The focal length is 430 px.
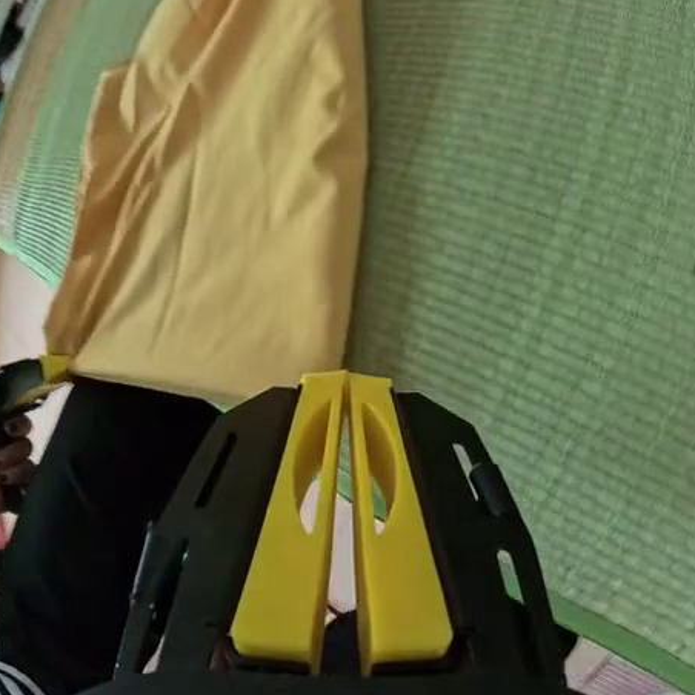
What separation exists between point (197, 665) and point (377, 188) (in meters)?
0.23

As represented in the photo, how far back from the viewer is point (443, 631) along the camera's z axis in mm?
57

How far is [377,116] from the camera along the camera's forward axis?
235 mm

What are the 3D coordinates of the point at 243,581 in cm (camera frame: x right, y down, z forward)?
(-1.7, 3.8, 6.3)

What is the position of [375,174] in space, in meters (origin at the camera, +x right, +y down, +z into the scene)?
(0.016, -0.097, 0.234)

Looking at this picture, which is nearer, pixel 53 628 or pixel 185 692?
pixel 185 692

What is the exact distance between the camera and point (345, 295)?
227 mm

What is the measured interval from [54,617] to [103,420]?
0.18m

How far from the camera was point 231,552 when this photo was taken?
0.07 metres

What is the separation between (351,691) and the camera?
43 millimetres

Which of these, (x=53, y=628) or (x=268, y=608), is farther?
(x=53, y=628)

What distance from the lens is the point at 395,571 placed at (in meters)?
0.07

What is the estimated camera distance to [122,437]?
31.2cm

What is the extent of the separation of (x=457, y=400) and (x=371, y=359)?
0.05 m

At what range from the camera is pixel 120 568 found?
0.960 feet

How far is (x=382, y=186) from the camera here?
232 millimetres

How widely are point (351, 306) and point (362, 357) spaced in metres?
0.03

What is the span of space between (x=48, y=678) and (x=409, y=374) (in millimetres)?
384

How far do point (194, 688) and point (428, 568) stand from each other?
4.2 cm

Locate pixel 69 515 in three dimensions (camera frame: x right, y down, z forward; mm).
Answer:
(-228, 133, 292)
